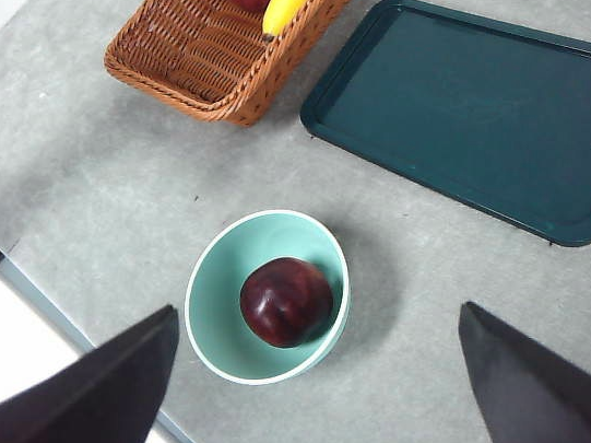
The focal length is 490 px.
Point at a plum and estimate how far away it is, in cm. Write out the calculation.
Position in the image: (285, 302)
Endpoints: (249, 325), (325, 278)
Size in the image = √((325 - 249)² + (325 - 278)²) = 89 px
True size ≈ 6.0 cm
Depth = focal length × true size / size in the image = 490 × 6.0 / 89 = 33.0 cm
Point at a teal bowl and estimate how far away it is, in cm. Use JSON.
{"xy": [214, 313], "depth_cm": 35.5}
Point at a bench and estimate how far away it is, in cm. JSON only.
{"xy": [93, 191], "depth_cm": 50.5}
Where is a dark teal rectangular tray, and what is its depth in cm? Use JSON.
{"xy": [485, 116], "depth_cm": 39.6}
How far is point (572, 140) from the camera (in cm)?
36.4
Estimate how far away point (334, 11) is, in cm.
49.0
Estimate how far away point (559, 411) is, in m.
0.079
